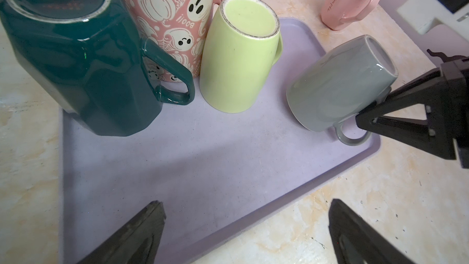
the grey mug at column 349, row 79 z-depth:
176 mm
TCP approach distance the lavender tray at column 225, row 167:
84 mm
gripper line to the grey mug at column 349, row 79, vertical (wrist cam):
up 36 mm
offset to the light green mug at column 244, row 42, gripper frame:
right 1 mm, up 71 mm, forward 94 mm
lateral correction for the grey mug at column 349, row 79:
right
the lavender tray lateral side relative to the gripper:
left
